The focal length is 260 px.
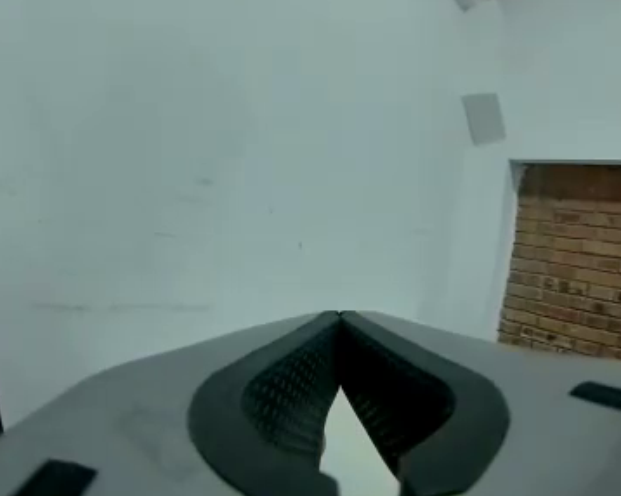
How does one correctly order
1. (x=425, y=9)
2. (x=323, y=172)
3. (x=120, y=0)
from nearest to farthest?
(x=120, y=0) → (x=323, y=172) → (x=425, y=9)

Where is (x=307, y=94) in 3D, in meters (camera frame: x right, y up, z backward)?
(-0.008, 0.286, -0.435)

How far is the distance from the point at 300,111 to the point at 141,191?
11.86 inches

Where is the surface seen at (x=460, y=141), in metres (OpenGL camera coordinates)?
(0.579, 0.390, -0.852)

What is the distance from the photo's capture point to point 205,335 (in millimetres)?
432

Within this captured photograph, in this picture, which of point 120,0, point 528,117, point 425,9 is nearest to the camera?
point 120,0

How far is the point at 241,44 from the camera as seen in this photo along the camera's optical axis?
0.338m

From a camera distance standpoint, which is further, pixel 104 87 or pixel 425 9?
pixel 425 9

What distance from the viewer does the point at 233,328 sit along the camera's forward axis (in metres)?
0.461

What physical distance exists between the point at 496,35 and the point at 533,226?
2.849 ft

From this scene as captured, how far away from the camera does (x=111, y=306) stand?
33.5cm

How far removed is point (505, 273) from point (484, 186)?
415 mm

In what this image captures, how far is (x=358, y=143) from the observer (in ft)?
1.773

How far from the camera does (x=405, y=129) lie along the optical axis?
630mm

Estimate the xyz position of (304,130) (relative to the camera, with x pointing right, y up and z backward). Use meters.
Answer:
(-0.014, 0.216, -0.453)

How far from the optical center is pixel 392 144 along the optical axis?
24.14 inches

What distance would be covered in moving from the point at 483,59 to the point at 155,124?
119.9 centimetres

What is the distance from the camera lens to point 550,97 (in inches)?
26.16

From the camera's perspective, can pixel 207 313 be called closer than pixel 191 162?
No

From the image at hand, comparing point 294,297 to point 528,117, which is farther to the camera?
point 528,117

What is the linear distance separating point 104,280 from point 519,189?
140.5 cm

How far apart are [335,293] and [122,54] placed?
582 mm

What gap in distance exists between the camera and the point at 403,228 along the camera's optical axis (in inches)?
27.78
